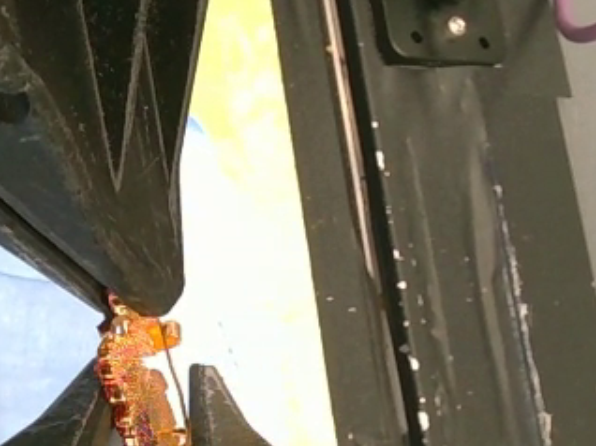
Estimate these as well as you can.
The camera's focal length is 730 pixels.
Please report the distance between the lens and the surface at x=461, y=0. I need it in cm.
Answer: 37.1 cm
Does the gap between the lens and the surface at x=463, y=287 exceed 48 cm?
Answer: No
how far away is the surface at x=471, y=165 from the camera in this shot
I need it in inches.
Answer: 14.1 in
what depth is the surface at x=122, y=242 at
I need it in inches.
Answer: 4.7 in
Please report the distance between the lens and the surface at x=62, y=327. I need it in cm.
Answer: 24.6 cm
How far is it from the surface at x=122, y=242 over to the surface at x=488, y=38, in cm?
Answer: 29.7 cm
